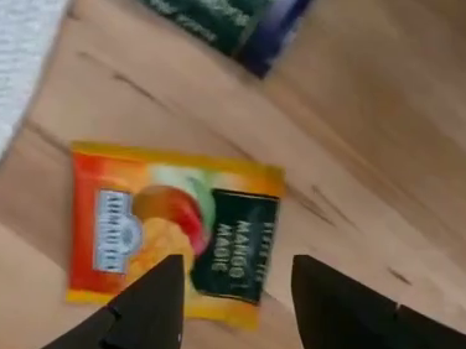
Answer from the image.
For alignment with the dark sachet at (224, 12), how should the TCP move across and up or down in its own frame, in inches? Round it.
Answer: Left by 0 inches, up by 3 inches.
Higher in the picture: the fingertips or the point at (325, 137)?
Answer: The point at (325, 137).
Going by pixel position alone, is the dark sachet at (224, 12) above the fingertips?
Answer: Yes.
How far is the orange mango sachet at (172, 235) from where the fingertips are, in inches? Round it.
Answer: 2 inches.
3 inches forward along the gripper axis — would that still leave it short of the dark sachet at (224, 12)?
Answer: No.
